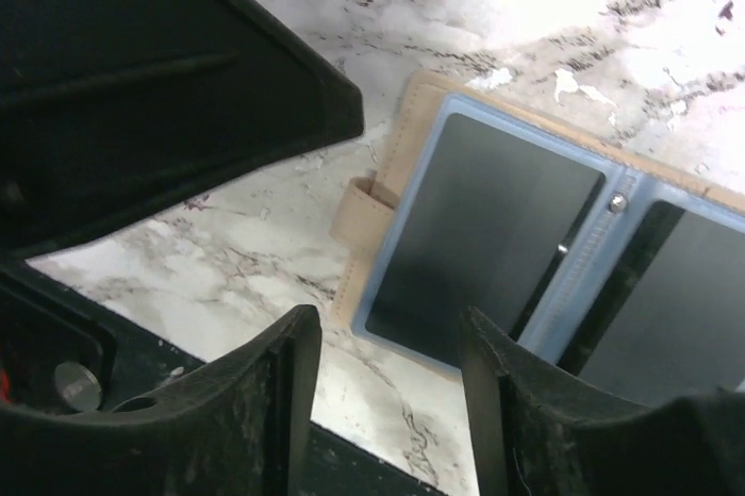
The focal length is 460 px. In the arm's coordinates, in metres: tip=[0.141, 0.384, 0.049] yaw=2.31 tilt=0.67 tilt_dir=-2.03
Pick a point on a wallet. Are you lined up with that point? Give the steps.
Wallet: at (374, 192)
Going straight down, the gripper lands at: (405, 295)
Gap right in the image ~ -0.014 m
Gap up in the image ~ 0.036 m
Image right, in the arm's axes = (cos(yaw), sin(yaw)) = (cos(2.31), sin(2.31)) = (-0.674, 0.739)
Image up, in the arm's axes = (-sin(yaw), cos(yaw)) = (-0.739, -0.674)
Move = gap right * image right + gap up * image up = -0.014 * (-0.674, 0.739) + 0.036 * (-0.739, -0.674) = (-0.017, -0.035) m
Target = tip + move = (0.141, 0.384) + (-0.017, -0.035) = (0.124, 0.349) m
Distance to move = sqrt((-0.017)**2 + (-0.035)**2) = 0.039 m
Lined up (within 0.02 m)? 0.039 >= 0.02, so no
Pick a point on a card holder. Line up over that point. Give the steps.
Card holder: at (572, 263)
Going straight down, the gripper lands at: (405, 295)
Gap right in the image ~ 0.057 m
Gap up in the image ~ 0.015 m
Image right, in the arm's axes = (cos(yaw), sin(yaw)) = (cos(2.31), sin(2.31)) = (-0.674, 0.739)
Image up, in the arm's axes = (-sin(yaw), cos(yaw)) = (-0.739, -0.674)
Move = gap right * image right + gap up * image up = 0.057 * (-0.674, 0.739) + 0.015 * (-0.739, -0.674) = (-0.050, 0.032) m
Target = tip + move = (0.141, 0.384) + (-0.050, 0.032) = (0.091, 0.416) m
Distance to move = sqrt((-0.050)**2 + 0.032**2) = 0.059 m
Lined up before the move (within 0.02 m)? 0.059 >= 0.02, so no
